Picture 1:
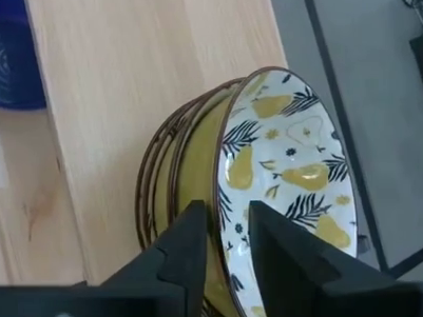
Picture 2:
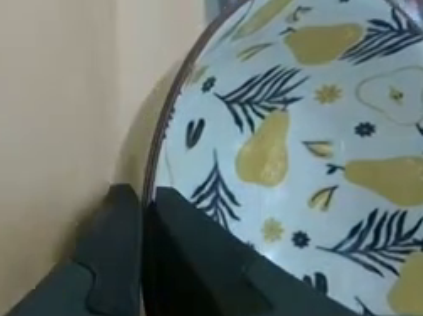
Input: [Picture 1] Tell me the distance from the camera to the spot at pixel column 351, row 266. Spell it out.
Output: Sixty-six millimetres.
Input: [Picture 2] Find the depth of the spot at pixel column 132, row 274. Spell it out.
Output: Seventy-one millimetres.
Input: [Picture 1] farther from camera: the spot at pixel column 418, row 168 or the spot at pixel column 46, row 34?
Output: The spot at pixel column 418, row 168.
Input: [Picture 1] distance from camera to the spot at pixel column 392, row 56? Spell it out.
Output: Two thousand fifty-two millimetres.
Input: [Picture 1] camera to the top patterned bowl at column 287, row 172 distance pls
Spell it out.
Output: One hundred eighty-six millimetres.
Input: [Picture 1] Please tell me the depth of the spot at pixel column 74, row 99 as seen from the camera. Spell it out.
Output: One hundred ninety-two millimetres.
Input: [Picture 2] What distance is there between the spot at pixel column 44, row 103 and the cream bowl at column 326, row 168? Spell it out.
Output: One hundred fifty-eight millimetres.
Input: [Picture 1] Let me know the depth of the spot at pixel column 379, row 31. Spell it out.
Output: Two thousand twenty-four millimetres.
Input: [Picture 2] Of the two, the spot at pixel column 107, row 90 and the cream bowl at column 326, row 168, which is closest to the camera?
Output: The cream bowl at column 326, row 168.
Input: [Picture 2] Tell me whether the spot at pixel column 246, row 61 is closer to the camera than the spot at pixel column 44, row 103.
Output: Yep.
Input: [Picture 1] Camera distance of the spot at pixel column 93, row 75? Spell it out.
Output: One hundred ninety-nine millimetres.
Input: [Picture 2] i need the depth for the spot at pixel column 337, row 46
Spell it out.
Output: One hundred sixty-two millimetres.
